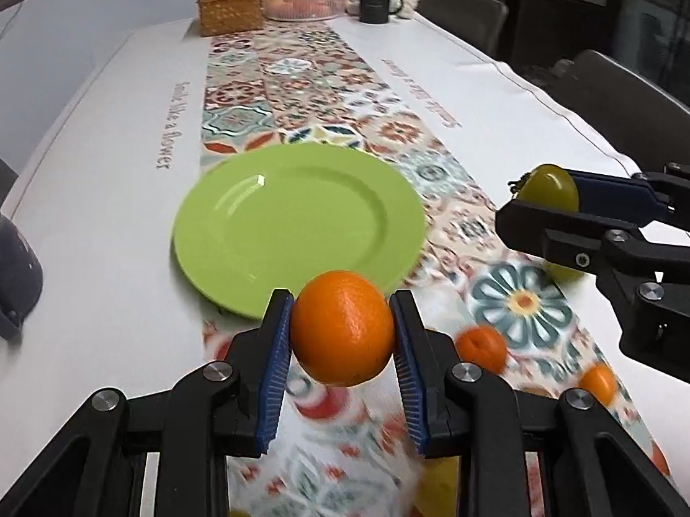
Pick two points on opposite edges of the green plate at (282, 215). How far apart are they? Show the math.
True span ≈ 21.8 cm
Edge pixels: (174, 250), (420, 201)
Apparent span = √((420 - 174)² + (250 - 201)²) = 251 px
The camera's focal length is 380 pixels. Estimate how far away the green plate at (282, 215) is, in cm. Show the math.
Distance from the camera = focal length × true span / apparent span = 380 × 21.8 / 251 = 33.0 cm
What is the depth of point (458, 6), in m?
0.883
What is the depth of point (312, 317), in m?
0.104
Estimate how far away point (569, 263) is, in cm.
10.6
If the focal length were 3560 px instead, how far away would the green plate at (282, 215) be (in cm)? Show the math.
Distance from the camera = focal length × true span / apparent span = 3560 × 21.8 / 251 = 309.2 cm
